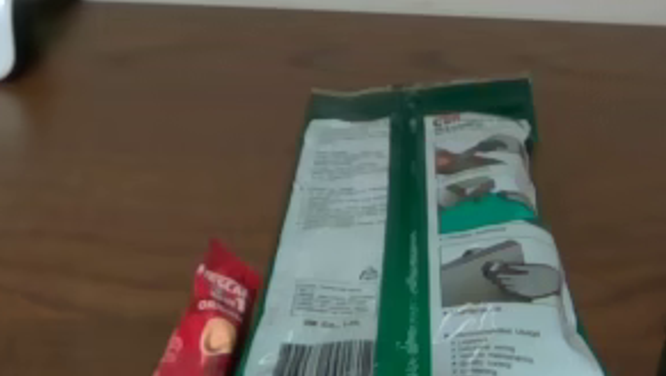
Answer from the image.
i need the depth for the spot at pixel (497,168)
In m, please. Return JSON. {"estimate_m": 0.367}
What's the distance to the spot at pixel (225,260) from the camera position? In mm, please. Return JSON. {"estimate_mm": 345}
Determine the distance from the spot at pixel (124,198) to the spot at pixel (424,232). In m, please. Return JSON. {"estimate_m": 0.162}
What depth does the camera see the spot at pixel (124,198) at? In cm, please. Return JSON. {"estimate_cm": 39.4}
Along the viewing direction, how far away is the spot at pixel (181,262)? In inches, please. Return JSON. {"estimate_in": 14.1}
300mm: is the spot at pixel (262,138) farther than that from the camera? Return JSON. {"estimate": true}
